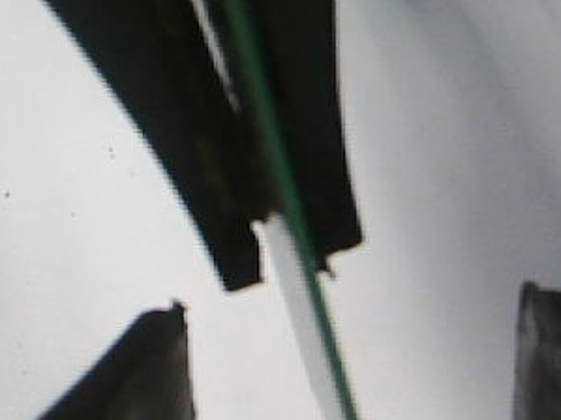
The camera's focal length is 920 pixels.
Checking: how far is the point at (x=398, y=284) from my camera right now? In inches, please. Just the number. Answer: 12.2
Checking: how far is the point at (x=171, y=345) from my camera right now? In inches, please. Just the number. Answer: 4.2
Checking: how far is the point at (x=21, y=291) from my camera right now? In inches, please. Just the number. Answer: 12.4
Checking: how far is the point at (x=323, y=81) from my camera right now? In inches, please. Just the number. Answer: 3.3
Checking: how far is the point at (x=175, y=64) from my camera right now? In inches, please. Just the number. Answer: 3.2
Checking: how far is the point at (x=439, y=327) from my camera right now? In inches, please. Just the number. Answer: 12.0
